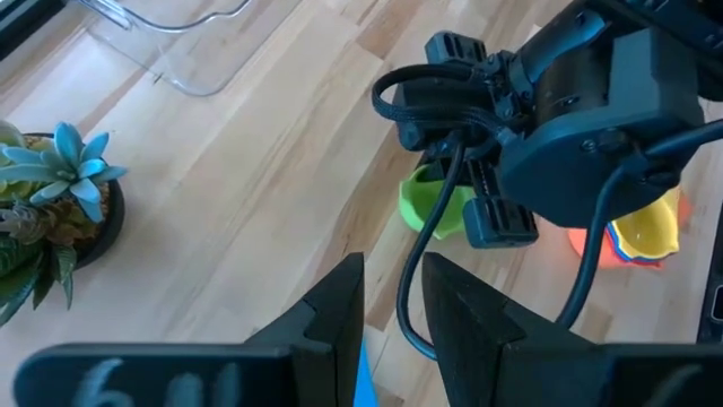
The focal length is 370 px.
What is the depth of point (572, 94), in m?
0.154
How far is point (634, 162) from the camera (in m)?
0.142
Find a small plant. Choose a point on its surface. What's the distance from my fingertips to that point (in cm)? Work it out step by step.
Where the fingertips would meet: pixel (397, 270), depth ≈ 11.0 cm
Small plant: pixel (57, 174), depth ≈ 22.0 cm
Forward = object depth - fingertip depth = 22.0 - 11.0 = 11.0 cm
Right of the fingertips ≈ -19.7 cm
Down from the fingertips ≈ -3.8 cm
Distance = √(forward² + right² + down²) = √(11.0² + (-19.7)² + (-3.8)²) = 22.9 cm
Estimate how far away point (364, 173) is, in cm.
36.3
